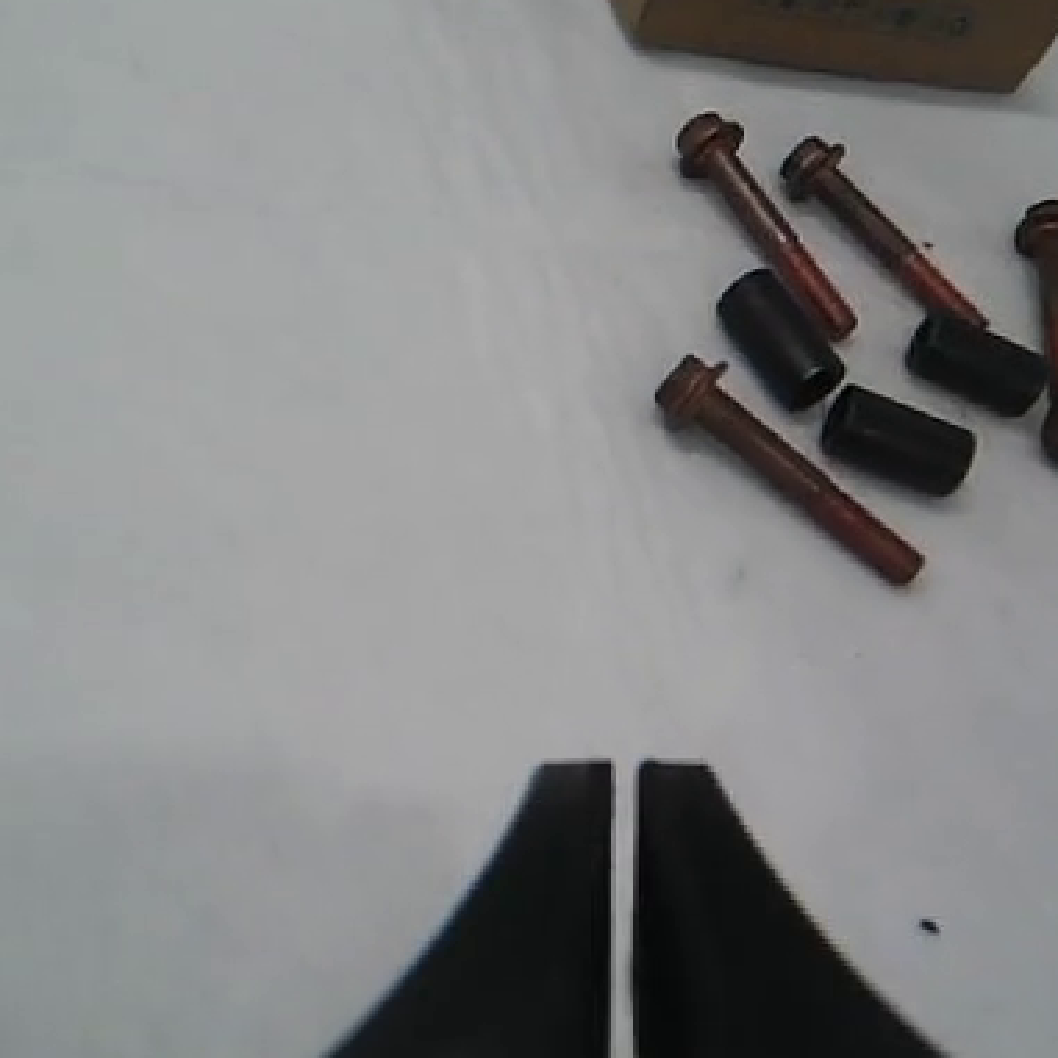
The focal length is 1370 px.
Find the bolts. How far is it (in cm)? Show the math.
Pixel: (792, 473)
Edge pixels: (666, 375), (920, 555)
Span in pixels = √((920 - 666)² + (555 - 375)²) = 311 px
True span ≈ 7.6 cm
Depth = focal length × true span / span in pixels = 1370 × 7.6 / 311 = 33.5 cm
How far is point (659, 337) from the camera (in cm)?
36.7
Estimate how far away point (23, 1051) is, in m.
0.218
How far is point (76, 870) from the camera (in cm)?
23.8
